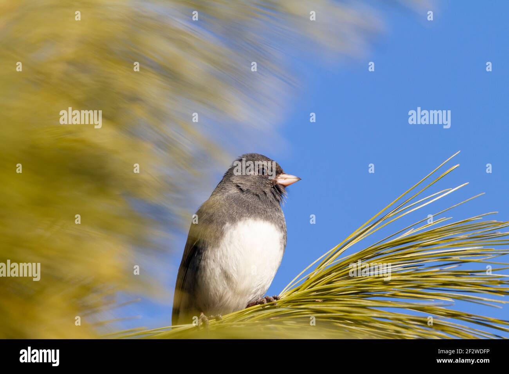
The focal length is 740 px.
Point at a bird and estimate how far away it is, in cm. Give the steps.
Pixel: (234, 243)
Opposite edges: (199, 324), (271, 159)
Size in pixels = sqrt((271 - 199)**2 + (324 - 159)**2) = 180 px
Real size ~ 10.5 cm
Depth = focal length * real size / size in pixels = 740 * 10.5 / 180 = 43.2 cm
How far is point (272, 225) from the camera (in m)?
0.435
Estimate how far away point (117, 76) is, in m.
0.255
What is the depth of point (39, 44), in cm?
25.1
